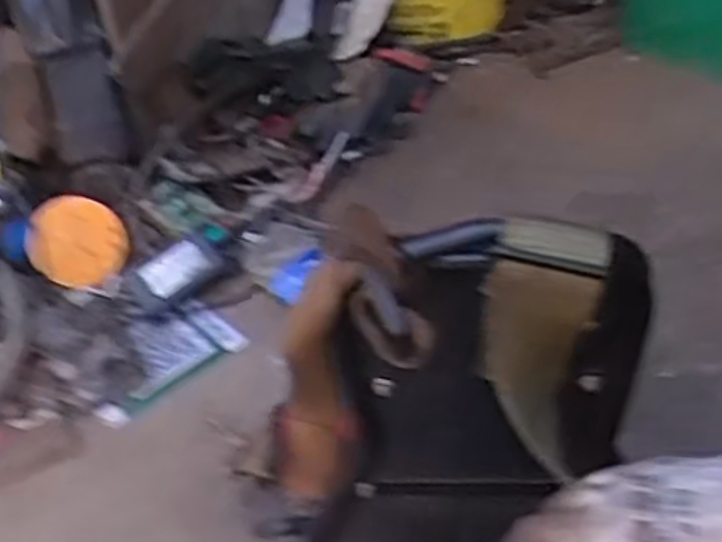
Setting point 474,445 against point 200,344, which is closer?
point 474,445

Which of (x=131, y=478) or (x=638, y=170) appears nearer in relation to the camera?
(x=131, y=478)

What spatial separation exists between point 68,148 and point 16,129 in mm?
59

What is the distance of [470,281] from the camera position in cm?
51.6

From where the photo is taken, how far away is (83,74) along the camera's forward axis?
107.5 cm

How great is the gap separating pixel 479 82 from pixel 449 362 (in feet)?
2.947

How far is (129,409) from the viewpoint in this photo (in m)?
0.963

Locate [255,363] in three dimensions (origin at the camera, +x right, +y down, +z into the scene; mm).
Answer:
(-110, 96, 990)

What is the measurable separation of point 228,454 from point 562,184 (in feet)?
1.880

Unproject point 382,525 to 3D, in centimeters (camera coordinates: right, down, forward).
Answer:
(1.5, 18.2, 68.4)

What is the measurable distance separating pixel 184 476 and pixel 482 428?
0.379m

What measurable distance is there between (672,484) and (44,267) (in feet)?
2.759

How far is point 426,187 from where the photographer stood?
1251mm

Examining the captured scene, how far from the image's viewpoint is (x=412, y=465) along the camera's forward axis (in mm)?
648

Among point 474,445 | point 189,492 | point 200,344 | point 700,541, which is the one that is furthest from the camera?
point 200,344

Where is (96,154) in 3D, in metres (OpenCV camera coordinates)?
(-0.302, -0.131, 1.105)

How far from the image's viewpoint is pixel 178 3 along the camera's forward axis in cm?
106.0

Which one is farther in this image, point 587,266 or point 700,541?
point 587,266

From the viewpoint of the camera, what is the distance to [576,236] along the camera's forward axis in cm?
45.3

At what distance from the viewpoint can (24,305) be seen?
1.015 meters

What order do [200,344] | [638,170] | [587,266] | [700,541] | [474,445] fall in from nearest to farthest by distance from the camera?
[700,541]
[587,266]
[474,445]
[200,344]
[638,170]

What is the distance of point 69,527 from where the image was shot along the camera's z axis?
2.805 ft

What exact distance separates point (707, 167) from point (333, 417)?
742mm
